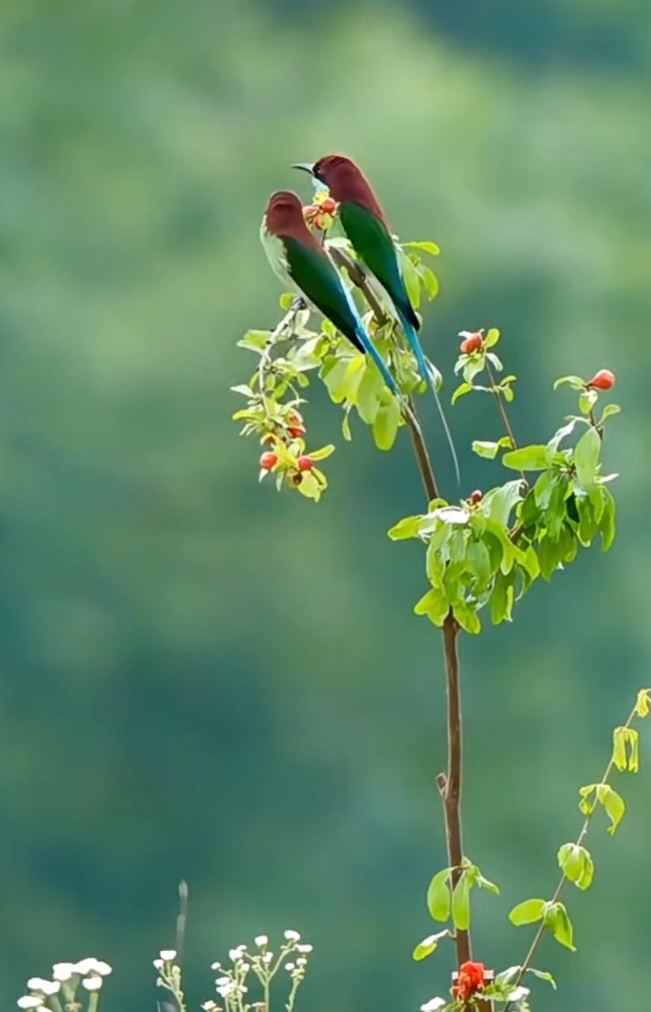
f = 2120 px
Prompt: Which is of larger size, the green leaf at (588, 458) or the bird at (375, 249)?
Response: bird

